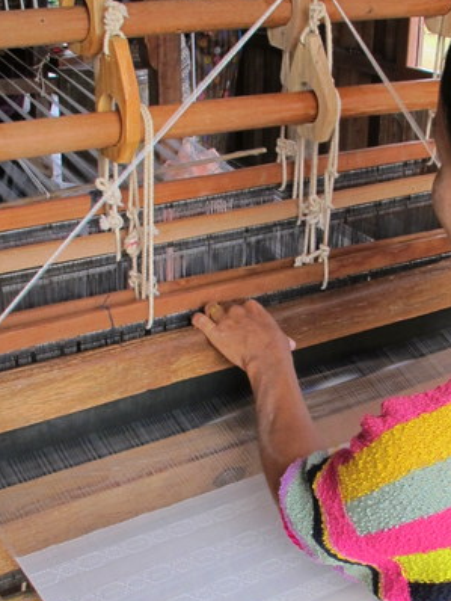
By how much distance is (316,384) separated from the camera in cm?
177

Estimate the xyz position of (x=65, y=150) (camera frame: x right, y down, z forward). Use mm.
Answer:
(-211, -196, 1269)

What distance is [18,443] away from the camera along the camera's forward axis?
59.1 inches

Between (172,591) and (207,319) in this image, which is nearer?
(172,591)

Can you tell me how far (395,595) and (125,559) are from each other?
451 millimetres

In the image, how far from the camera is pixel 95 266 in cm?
158

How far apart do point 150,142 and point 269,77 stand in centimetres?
592

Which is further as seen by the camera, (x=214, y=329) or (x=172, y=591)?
(x=214, y=329)

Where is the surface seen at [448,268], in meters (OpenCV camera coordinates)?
(0.43, -0.06, 1.79)

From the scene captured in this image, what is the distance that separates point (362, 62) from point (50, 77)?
2.79 m

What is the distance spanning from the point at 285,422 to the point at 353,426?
0.97ft

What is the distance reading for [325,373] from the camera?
5.90 feet

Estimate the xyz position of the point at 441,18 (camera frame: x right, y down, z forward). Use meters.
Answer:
(0.39, -0.50, 1.72)

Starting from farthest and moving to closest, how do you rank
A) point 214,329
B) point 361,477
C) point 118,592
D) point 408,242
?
1. point 408,242
2. point 214,329
3. point 118,592
4. point 361,477

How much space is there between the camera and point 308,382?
177 cm

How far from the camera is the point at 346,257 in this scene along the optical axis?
1.74m

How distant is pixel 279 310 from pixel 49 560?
0.58 metres

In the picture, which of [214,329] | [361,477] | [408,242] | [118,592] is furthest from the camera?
[408,242]

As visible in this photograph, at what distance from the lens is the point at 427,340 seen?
1951 millimetres

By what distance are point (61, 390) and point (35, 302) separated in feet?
0.70

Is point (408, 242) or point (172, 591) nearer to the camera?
point (172, 591)

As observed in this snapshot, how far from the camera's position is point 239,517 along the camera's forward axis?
145 cm

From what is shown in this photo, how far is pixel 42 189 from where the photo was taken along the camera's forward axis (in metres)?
2.00
